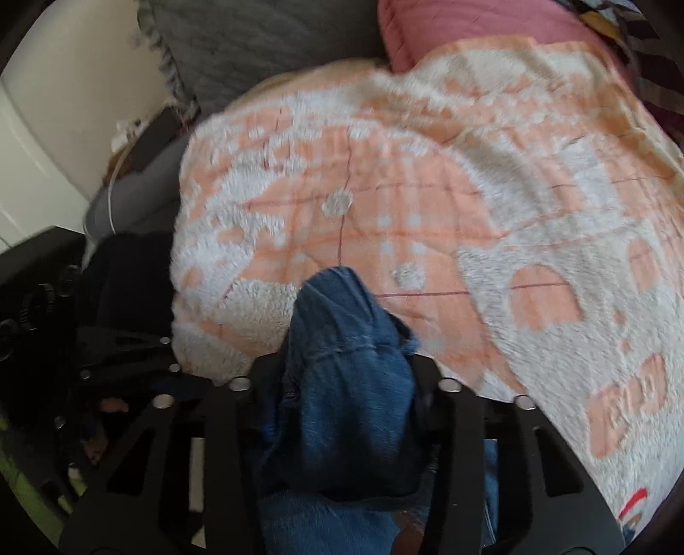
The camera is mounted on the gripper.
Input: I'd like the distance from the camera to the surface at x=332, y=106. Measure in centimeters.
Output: 25.3
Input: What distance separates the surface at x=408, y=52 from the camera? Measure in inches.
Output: 9.7
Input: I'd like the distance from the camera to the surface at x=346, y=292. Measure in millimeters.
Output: 97
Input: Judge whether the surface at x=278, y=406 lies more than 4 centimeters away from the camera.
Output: yes
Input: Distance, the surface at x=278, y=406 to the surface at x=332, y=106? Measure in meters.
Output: 0.290
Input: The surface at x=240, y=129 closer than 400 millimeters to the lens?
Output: yes
